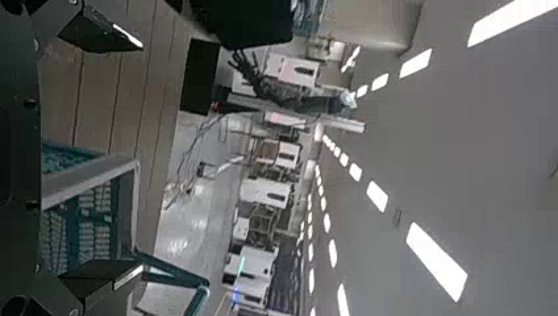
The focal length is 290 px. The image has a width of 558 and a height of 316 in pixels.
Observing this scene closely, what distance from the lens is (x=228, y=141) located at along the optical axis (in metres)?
4.208

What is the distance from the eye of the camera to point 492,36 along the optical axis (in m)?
2.678

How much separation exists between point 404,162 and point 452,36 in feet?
5.389

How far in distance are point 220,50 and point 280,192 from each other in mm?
4175

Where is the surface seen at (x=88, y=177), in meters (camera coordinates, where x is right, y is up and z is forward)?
(-0.177, -0.015, 0.262)

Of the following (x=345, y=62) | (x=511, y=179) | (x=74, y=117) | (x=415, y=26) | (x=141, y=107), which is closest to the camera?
(x=74, y=117)

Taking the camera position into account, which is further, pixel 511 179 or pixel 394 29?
pixel 394 29

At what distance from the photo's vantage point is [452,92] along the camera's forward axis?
3136 mm

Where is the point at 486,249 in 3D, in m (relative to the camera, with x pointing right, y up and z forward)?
(1.577, -0.679, 2.173)

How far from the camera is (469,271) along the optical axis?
2299 mm

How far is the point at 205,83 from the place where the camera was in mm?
2210

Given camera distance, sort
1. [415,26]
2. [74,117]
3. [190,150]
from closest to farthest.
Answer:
[74,117]
[190,150]
[415,26]

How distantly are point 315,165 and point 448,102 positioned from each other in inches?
165.90

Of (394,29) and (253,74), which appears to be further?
(394,29)

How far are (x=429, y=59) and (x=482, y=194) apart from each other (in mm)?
2267

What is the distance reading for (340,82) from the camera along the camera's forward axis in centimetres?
658.9

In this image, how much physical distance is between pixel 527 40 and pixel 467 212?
4.818 ft

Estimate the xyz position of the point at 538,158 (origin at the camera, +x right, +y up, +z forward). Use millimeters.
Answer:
(1737, 18, 1907)

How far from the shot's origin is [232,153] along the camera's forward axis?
14.863ft

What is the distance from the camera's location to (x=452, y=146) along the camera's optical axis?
2.905 meters

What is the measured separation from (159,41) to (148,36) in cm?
5.0

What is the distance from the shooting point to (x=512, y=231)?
1.981m

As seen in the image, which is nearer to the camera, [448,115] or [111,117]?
[111,117]
